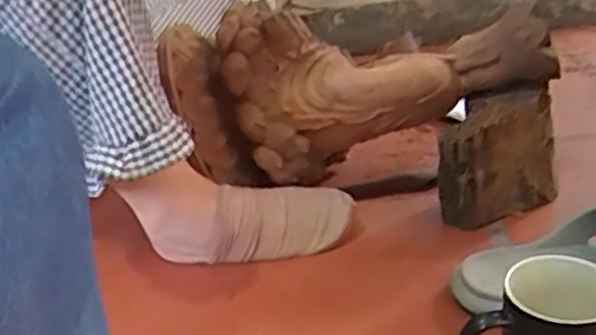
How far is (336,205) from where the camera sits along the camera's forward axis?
75.0 cm

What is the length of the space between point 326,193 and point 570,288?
297 millimetres

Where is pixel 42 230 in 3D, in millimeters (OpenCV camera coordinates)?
(-119, 29, 324)

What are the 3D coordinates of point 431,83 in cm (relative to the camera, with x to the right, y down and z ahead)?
(13.2, -8.2, 69.7)

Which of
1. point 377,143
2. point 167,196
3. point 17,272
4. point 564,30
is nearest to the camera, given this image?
point 17,272

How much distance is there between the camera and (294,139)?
0.716 meters

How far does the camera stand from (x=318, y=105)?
709 millimetres

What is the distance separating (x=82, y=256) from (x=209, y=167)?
15.50 inches

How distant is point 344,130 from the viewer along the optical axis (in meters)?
0.750

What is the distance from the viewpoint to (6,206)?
311 millimetres

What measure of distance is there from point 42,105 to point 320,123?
390 mm

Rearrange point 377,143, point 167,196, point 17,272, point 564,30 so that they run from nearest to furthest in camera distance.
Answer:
point 17,272
point 167,196
point 377,143
point 564,30

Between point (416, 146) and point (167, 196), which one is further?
point (416, 146)

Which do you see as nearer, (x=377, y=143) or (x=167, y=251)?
(x=167, y=251)

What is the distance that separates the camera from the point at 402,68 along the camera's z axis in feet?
2.258

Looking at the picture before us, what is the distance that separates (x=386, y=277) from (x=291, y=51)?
24.5cm

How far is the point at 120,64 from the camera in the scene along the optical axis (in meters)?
0.542

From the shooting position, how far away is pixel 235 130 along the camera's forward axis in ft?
2.398

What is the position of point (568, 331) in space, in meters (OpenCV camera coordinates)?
(0.185, 0.112, 0.483)

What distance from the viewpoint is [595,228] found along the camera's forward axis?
64.8cm

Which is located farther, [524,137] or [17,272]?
[524,137]

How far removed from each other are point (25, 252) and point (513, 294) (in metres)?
0.356

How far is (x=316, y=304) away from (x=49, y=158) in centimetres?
38.7
